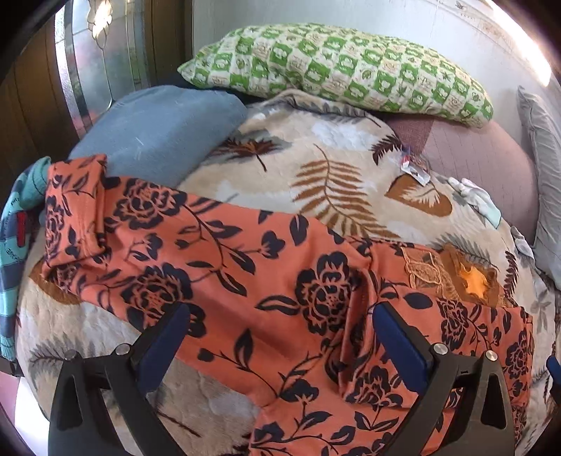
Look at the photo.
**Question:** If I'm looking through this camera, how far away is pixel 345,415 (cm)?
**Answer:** 11.7 cm.

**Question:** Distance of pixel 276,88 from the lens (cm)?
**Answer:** Somewhere near 34.0 cm.

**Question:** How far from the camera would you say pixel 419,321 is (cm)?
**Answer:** Looks like 16.1 cm.

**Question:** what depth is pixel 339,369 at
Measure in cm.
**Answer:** Estimated at 13.8 cm.

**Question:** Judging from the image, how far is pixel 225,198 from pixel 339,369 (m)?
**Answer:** Somewhere around 0.213 m.

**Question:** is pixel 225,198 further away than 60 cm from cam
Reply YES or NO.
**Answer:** NO

